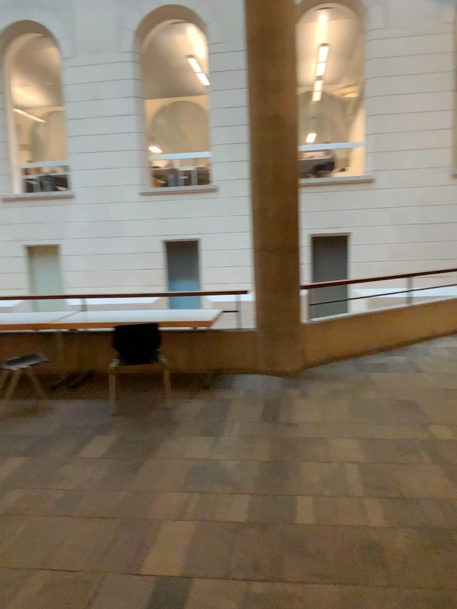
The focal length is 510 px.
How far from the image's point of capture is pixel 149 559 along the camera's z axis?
8.03 feet

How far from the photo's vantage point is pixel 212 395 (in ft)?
16.2

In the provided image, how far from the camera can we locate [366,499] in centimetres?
289

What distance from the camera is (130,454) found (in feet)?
11.9

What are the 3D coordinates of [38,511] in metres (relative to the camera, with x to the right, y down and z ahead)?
(-1.10, 1.20, 2.91)

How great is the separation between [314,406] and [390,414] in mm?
647

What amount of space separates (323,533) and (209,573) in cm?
63

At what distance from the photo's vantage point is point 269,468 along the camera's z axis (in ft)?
10.9

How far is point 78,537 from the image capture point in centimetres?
264

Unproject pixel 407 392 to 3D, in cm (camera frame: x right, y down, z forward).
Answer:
(164, 83, 466)

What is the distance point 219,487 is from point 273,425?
1066mm

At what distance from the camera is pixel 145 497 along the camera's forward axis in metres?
3.02

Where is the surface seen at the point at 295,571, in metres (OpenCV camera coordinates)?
(0.30, 1.23, 2.31)

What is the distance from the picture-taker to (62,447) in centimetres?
381

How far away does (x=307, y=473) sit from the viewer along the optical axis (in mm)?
3238
